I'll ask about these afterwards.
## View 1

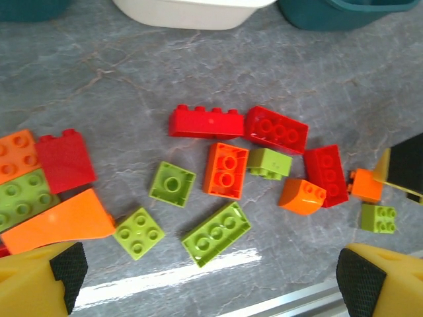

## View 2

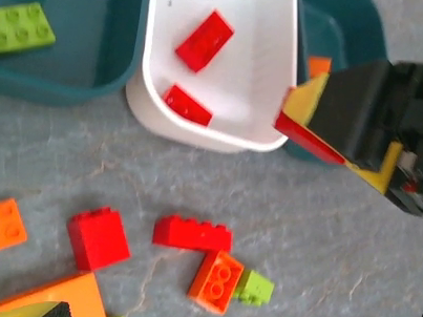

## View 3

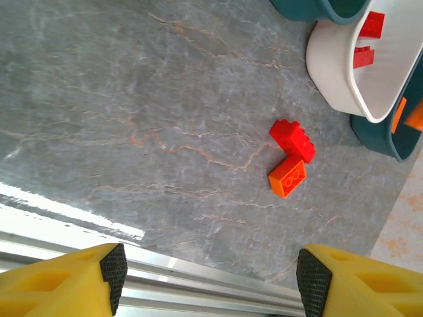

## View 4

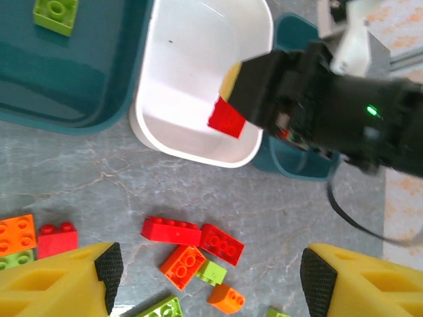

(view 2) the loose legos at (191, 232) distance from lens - 13.8 inches
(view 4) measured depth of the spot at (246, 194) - 15.6 inches
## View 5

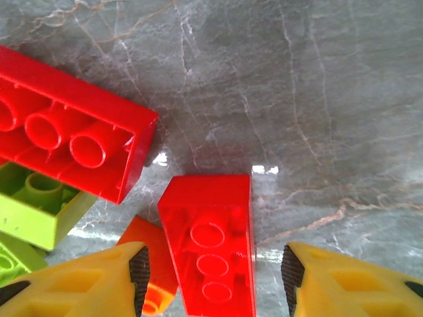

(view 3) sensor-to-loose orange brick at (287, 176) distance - 13.0 inches
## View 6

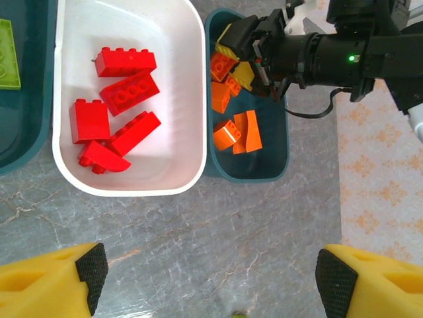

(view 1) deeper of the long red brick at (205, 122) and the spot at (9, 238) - the long red brick at (205, 122)
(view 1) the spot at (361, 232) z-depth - 12.5 inches
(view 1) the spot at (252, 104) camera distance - 10.9 inches
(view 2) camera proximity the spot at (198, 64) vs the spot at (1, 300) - the spot at (1, 300)
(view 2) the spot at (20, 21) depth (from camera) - 13.0 inches
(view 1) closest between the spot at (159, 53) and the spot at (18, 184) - the spot at (18, 184)
